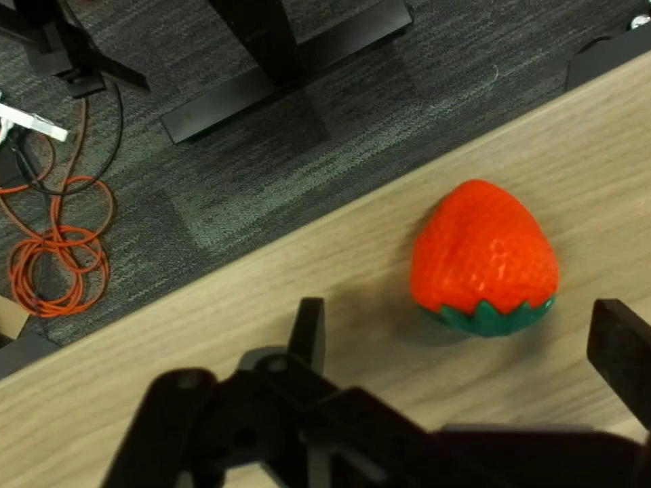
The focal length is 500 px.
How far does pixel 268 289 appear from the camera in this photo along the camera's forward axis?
184 millimetres

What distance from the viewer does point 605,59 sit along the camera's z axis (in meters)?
0.99

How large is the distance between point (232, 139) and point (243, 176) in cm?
9.3

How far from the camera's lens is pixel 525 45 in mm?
1175

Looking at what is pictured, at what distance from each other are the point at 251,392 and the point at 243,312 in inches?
2.91

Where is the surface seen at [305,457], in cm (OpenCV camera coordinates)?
(-0.4, 4.3, 10.1)

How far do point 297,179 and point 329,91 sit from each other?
226 millimetres

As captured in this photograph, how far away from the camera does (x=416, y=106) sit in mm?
1209

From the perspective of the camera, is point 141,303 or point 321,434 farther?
point 141,303

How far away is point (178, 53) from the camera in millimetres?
1210

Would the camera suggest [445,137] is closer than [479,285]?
No

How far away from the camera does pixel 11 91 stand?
1.24m

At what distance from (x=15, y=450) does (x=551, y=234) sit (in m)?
0.21

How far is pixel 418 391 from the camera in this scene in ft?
0.61

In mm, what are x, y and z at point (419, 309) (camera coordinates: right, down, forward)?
(35, 24, 183)

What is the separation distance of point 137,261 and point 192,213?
0.19 m

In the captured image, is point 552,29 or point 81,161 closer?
point 552,29

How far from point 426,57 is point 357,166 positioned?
1.018 ft

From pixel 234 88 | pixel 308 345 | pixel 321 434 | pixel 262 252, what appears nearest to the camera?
pixel 321 434

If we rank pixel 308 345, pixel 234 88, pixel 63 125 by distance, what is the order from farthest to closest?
pixel 63 125, pixel 234 88, pixel 308 345

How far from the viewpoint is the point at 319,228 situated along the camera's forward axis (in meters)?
0.18

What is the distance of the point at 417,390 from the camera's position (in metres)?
0.19

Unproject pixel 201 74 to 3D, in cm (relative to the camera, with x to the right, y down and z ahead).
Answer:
(-29.4, -40.5, 121.6)
